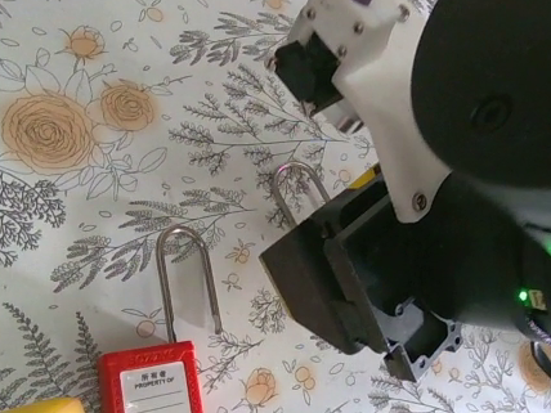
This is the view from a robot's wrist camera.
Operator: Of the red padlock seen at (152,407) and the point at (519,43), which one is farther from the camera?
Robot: the red padlock seen at (152,407)
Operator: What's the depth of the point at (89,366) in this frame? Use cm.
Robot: approx. 22.1 cm
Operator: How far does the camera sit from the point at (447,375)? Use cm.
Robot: approx. 31.5 cm
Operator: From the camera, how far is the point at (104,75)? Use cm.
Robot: approx. 27.2 cm
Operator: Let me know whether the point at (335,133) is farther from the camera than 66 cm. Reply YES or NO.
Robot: NO
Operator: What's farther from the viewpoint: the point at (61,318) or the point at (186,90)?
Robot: the point at (186,90)
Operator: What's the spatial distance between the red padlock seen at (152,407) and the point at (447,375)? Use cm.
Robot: approx. 19.8 cm
